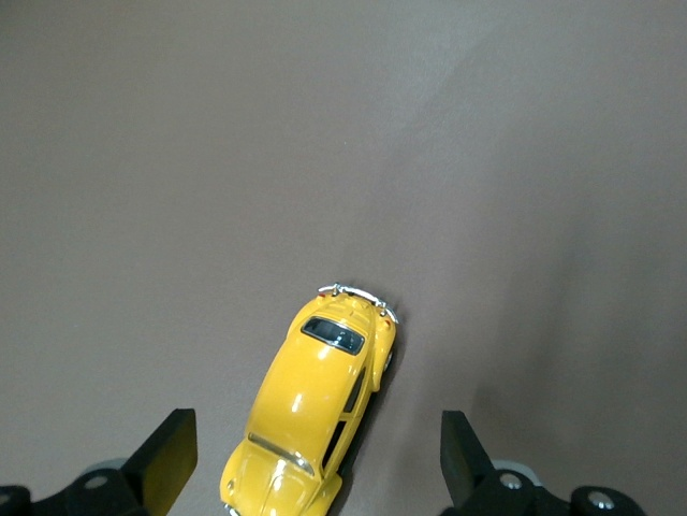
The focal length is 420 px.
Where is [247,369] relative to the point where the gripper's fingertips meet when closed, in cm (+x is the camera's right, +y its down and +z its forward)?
(-3.8, -1.0, 3.8)

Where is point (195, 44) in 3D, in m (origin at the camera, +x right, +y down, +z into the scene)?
(-0.098, -0.141, 0.268)

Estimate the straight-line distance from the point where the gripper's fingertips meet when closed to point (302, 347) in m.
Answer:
0.029

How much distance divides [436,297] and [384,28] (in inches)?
6.30

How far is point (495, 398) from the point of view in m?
0.177

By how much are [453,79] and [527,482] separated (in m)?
0.194

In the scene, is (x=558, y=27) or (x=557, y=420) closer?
(x=557, y=420)

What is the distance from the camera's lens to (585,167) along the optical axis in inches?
7.69

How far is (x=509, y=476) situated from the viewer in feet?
0.343

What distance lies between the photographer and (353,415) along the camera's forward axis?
164mm

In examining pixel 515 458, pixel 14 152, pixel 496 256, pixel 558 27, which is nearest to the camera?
pixel 515 458

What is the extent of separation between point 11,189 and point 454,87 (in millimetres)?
282

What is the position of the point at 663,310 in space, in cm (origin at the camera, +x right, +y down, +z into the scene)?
(13.3, 2.0, 17.3)

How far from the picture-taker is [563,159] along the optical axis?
0.199 m

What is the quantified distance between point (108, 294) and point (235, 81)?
0.145m

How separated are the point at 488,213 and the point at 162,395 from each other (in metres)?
0.184

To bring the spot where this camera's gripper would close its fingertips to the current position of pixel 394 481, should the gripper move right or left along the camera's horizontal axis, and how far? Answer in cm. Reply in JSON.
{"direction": "right", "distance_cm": 3.1}

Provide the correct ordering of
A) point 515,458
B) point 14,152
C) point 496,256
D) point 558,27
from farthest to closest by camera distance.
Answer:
point 14,152 > point 558,27 > point 496,256 > point 515,458

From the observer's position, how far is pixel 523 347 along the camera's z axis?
7.09 inches

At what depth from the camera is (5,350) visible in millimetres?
234

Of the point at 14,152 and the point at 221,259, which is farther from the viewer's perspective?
the point at 14,152

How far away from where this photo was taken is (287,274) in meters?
0.212

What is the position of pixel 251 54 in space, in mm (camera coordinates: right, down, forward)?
(-59, -128, 255)

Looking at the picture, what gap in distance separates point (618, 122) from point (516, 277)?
0.302 ft

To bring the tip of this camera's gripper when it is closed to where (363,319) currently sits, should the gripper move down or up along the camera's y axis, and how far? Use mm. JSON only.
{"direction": "up", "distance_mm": 38}

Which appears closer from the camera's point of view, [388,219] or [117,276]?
[388,219]

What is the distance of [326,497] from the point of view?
0.531 feet
